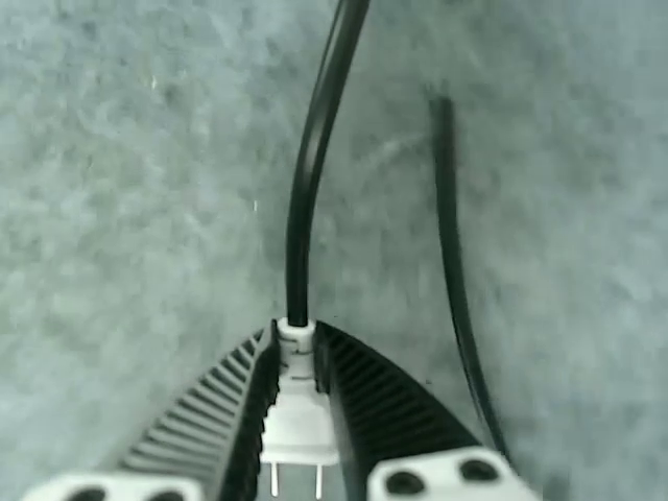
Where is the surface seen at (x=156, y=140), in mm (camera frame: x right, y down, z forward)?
(-47, -30, 128)

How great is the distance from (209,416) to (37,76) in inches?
3.87

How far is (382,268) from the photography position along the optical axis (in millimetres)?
142

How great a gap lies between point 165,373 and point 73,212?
0.05m

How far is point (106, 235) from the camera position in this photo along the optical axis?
0.434ft

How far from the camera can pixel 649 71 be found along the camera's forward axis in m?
0.14

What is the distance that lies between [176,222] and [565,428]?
14.3 centimetres

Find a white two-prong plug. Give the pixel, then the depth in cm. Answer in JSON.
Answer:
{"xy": [297, 418], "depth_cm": 12.6}

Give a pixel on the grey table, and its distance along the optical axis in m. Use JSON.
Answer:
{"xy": [126, 208], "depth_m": 0.131}

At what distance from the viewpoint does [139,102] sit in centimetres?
12.5

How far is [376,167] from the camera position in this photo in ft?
0.44

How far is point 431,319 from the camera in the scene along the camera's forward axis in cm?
14.7

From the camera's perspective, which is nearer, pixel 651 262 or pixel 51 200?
pixel 51 200

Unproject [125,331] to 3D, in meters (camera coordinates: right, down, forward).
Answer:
(-0.060, 0.024, 0.139)

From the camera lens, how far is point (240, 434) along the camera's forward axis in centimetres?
8.6

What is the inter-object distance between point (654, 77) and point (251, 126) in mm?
117

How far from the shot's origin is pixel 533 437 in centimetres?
16.0

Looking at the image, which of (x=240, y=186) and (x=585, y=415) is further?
(x=585, y=415)
